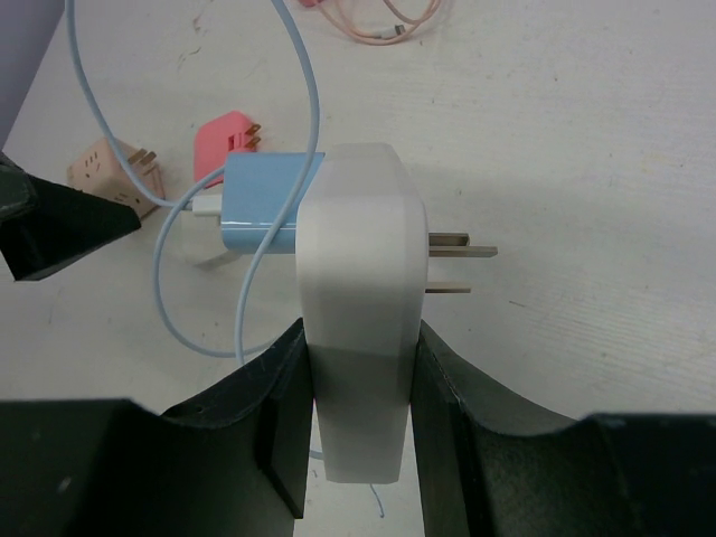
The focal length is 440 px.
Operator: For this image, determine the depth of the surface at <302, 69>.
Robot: 35.2 cm
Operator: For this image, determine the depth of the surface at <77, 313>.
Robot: 43.3 cm
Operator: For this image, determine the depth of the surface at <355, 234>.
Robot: 9.8 cm
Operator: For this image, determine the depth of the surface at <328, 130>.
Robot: 34.8 cm
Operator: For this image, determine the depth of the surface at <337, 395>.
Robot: 12.6 cm
